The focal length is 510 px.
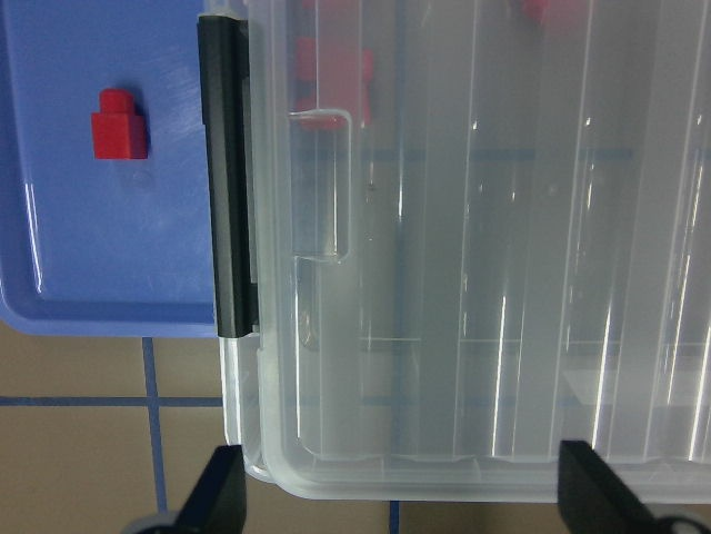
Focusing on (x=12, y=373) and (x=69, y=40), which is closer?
(x=69, y=40)

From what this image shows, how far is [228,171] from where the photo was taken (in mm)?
279

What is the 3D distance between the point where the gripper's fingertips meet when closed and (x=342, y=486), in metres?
0.17

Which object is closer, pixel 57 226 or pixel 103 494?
pixel 57 226

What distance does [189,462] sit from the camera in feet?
1.70

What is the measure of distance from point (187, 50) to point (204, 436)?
0.36 metres

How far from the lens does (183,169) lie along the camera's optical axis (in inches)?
17.76

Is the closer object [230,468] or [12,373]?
[230,468]

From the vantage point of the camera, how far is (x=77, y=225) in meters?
0.46

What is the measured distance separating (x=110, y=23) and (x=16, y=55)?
8.6 centimetres

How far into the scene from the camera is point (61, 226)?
0.46 meters

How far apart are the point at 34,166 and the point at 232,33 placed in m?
0.29

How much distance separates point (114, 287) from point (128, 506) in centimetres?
23.6

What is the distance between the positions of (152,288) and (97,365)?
99 millimetres

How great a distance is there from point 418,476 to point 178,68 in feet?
1.21

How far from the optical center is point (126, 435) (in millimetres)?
512

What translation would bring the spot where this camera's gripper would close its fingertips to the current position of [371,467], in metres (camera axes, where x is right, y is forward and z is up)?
(-0.005, 0.158, -0.067)

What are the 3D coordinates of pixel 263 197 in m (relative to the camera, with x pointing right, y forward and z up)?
(-0.054, 0.286, 0.038)

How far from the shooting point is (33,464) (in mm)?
520

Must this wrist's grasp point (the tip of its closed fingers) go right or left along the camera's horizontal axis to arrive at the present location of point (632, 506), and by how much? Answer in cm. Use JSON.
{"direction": "right", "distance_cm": 4.7}

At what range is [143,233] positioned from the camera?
18.25 inches

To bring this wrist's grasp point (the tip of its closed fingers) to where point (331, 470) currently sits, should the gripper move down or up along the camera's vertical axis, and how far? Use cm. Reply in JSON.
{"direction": "down", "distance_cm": 6.8}

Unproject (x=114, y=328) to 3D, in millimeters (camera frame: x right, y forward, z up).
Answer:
(-222, 464, -57)

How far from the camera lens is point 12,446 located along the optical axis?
1.691 feet

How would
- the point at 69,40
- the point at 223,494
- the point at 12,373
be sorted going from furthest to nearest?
the point at 12,373 → the point at 69,40 → the point at 223,494

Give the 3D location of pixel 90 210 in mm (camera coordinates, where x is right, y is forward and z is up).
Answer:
(-241, 459, 49)

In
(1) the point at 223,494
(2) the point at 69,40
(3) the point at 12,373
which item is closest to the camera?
(1) the point at 223,494
